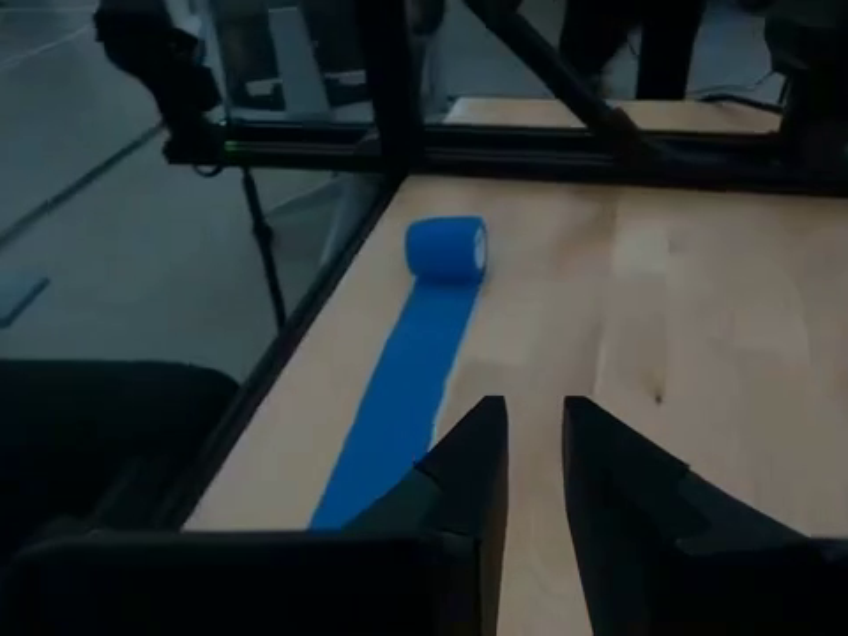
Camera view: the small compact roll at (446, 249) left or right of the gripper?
left

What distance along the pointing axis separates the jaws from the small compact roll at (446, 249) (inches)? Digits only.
12.3

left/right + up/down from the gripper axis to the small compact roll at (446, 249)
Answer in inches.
1.3 to the left, 1.7 down

